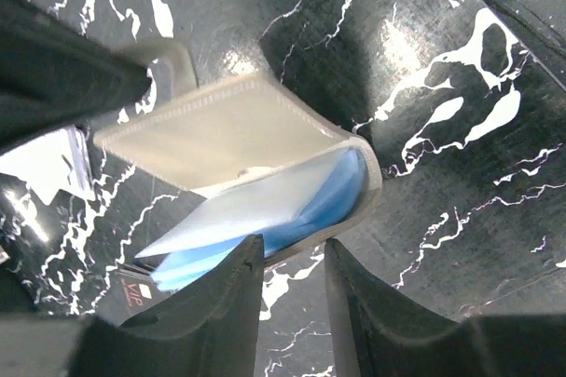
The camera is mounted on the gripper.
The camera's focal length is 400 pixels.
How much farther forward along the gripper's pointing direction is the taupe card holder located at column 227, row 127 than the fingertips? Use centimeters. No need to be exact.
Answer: 4
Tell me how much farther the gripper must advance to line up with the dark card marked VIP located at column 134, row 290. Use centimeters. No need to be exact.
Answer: 5
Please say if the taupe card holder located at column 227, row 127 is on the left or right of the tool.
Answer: left
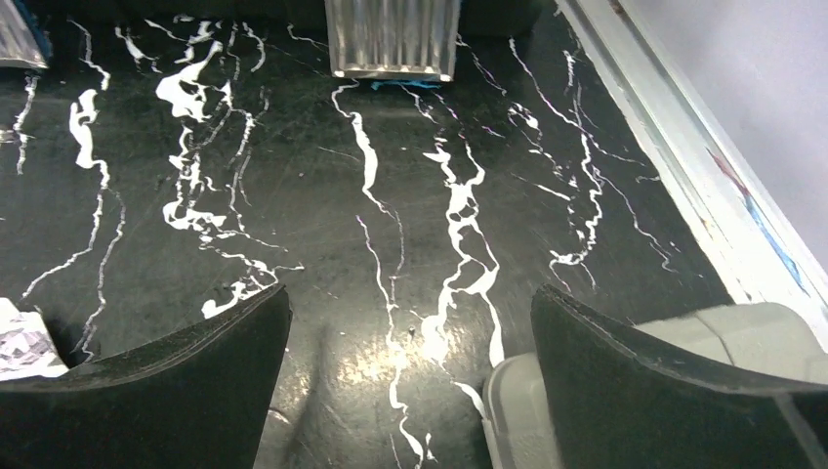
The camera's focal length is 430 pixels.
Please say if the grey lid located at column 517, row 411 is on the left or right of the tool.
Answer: right
